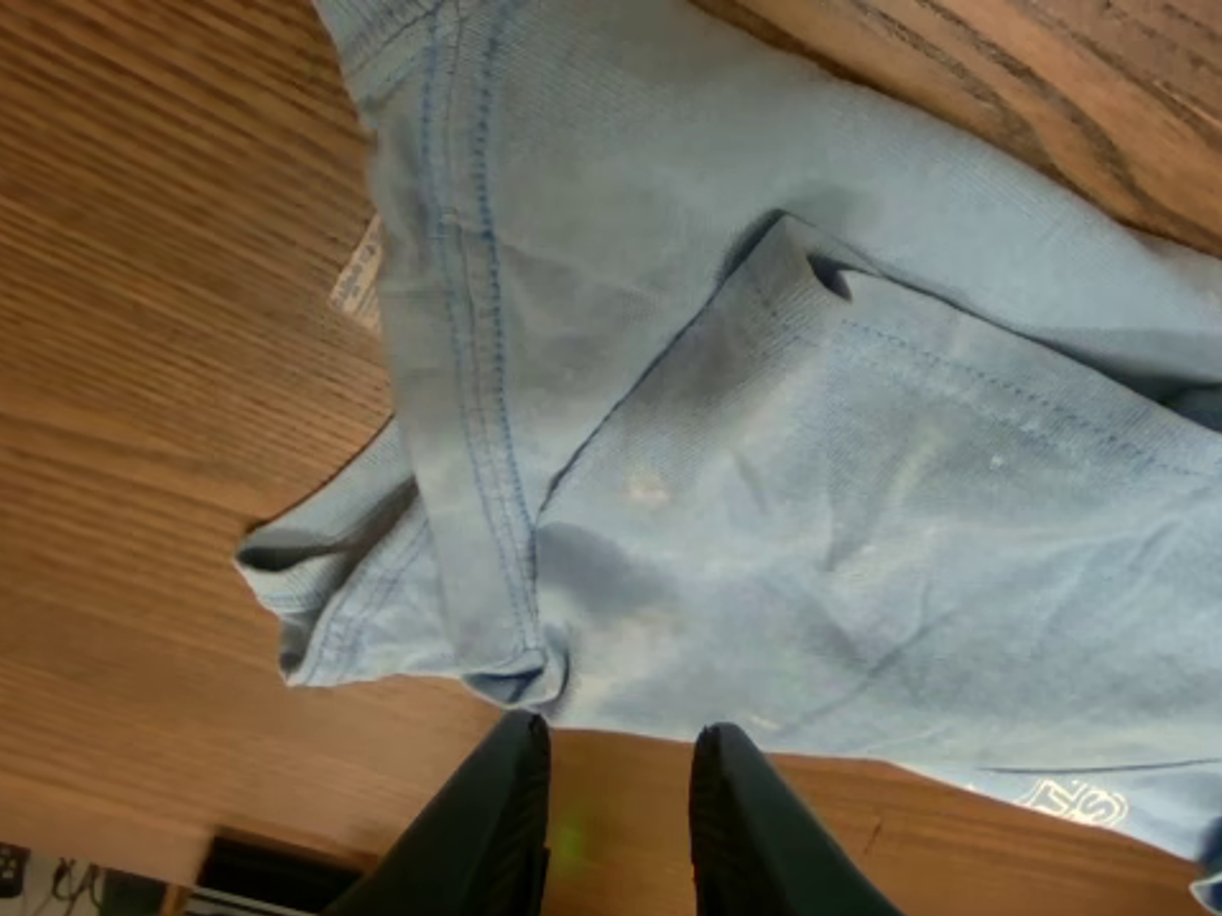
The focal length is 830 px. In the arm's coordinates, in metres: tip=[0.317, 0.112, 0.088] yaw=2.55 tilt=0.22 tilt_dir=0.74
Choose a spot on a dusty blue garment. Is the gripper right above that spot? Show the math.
Dusty blue garment: pixel (881, 470)
Going straight down, the gripper lands at: (644, 383)
Offset right in the image ≈ 0.046 m
Offset up in the image ≈ -0.017 m
Image right, in the arm's axes = (cos(yaw), sin(yaw)) = (cos(2.55), sin(2.55)) = (-0.830, 0.558)
Image up, in the arm's axes = (-sin(yaw), cos(yaw)) = (-0.558, -0.830)
Move = offset right × image right + offset up × image up = 0.046 × (-0.830, 0.558) + (-0.017) × (-0.558, -0.830) = (-0.029, 0.040) m
Goal = tip + move = (0.317, 0.112) + (-0.029, 0.040) = (0.288, 0.152) m
Length of the move = √((-0.029)² + 0.040²) = 0.049 m
Lined up (within 0.02 m)? 0.049 ≥ 0.02, so no
